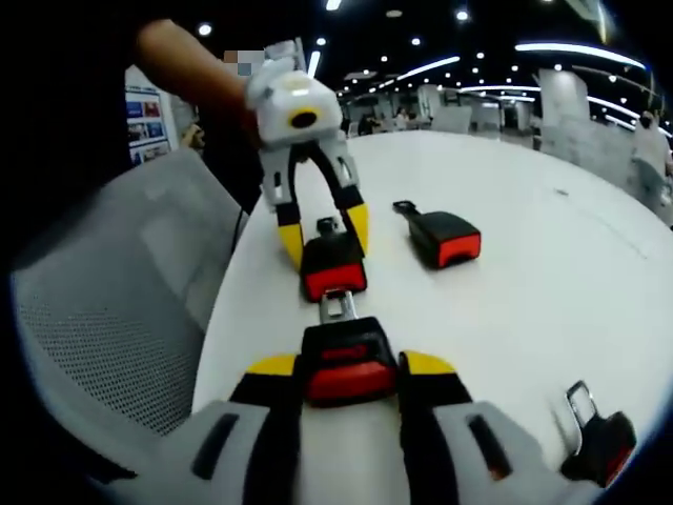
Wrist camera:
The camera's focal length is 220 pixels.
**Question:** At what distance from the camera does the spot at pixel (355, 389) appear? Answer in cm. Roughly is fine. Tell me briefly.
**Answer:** About 10 cm from the camera.

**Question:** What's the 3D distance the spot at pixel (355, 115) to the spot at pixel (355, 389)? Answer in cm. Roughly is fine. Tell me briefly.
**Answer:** Close to 605 cm.

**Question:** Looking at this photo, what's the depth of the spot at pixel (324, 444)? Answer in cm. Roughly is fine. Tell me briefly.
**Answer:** The camera is 9 cm from the spot at pixel (324, 444).

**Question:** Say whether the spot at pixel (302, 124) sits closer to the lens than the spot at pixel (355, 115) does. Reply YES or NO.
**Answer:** YES

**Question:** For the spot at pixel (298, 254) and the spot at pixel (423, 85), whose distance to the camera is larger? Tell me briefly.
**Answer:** The spot at pixel (423, 85) is further away.

